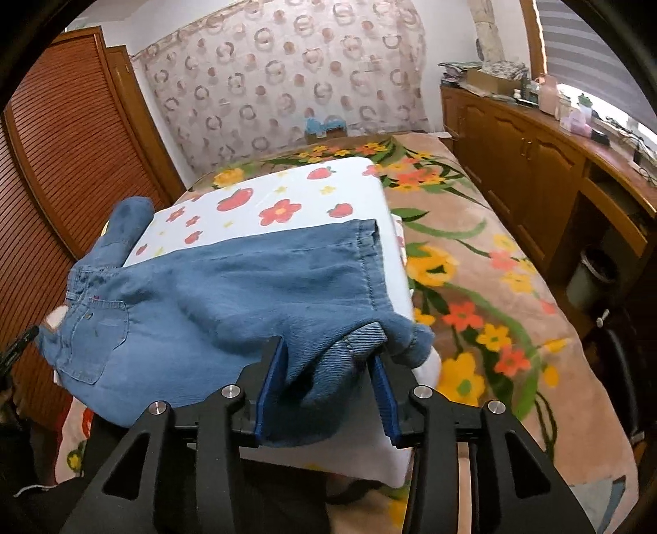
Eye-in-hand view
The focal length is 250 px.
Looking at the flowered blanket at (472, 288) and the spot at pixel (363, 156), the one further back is the spot at pixel (363, 156).
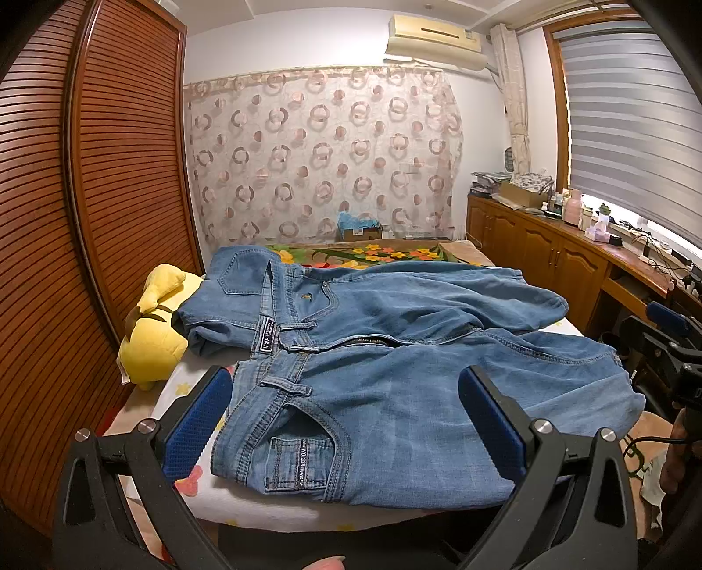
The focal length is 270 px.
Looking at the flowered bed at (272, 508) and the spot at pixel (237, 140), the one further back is the spot at pixel (237, 140).
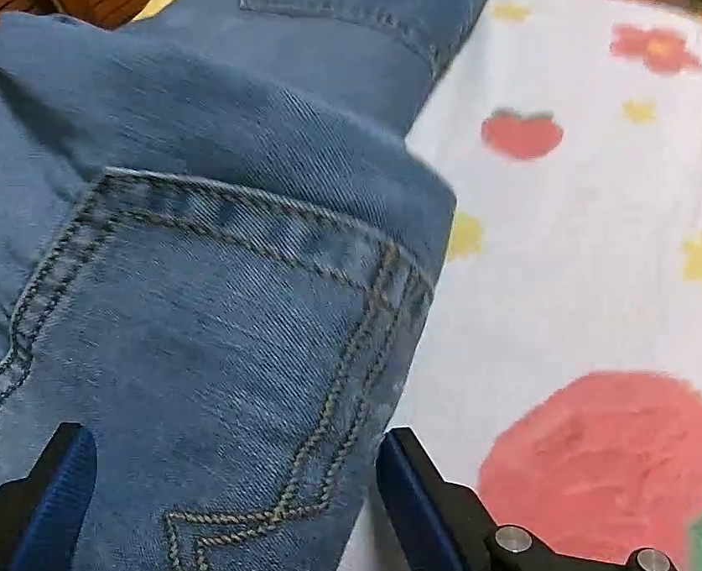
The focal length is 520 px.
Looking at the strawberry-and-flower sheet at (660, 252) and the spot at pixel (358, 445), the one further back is the strawberry-and-flower sheet at (660, 252).
